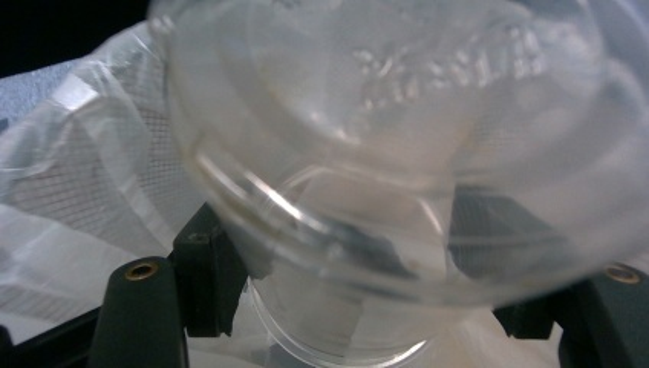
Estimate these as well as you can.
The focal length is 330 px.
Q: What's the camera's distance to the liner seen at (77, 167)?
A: It's roughly 12.6cm from the lens.
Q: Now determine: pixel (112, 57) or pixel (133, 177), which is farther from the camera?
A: Pixel (133, 177) is further away.
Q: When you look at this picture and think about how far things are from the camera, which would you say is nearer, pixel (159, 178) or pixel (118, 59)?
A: Pixel (118, 59) is closer.
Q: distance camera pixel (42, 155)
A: Around 11.5cm.
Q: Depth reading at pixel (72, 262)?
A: 12.4cm.
